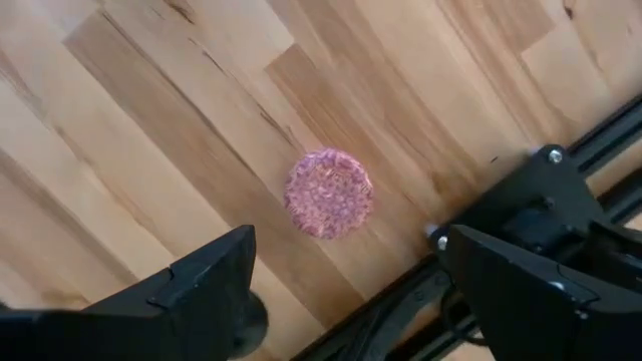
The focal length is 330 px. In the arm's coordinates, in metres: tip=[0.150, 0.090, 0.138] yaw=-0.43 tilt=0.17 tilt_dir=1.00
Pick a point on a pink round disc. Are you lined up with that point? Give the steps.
Pink round disc: at (329, 194)
Spot straight below the gripper: (339, 174)
Offset right in the picture ~ -0.006 m
Offset up in the picture ~ -0.013 m
Picture right, in the arm's axes = (cos(yaw), sin(yaw)) = (cos(-0.43), sin(-0.43)) = (0.909, -0.417)
Picture up, in the arm's axes = (-sin(yaw), cos(yaw)) = (0.417, 0.909)
Move = offset right * picture right + offset up * picture up = -0.006 * (0.909, -0.417) + (-0.013) * (0.417, 0.909) = (-0.011, -0.009) m
New position = tip + move = (0.150, 0.090) + (-0.011, -0.009) = (0.139, 0.081) m
Length of the move = sqrt((-0.011)**2 + (-0.009)**2) = 0.014 m
Lined up (within 0.02 m)? 0.014 < 0.02, so yes
